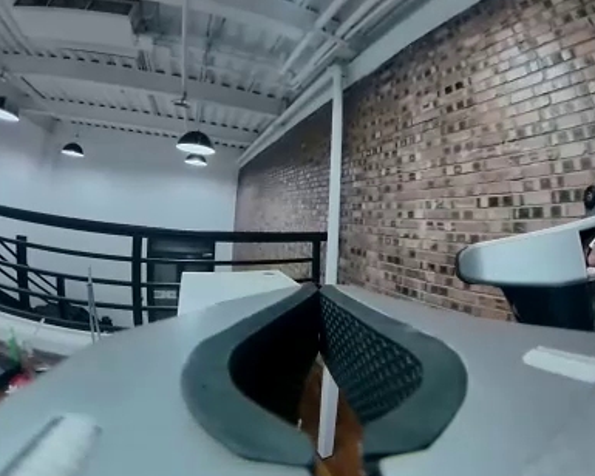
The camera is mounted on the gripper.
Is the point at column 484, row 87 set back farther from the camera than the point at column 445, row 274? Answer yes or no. no
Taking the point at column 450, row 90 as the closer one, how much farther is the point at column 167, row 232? 24.2in
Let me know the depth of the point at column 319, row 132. 95.5in
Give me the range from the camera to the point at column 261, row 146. 179.0in
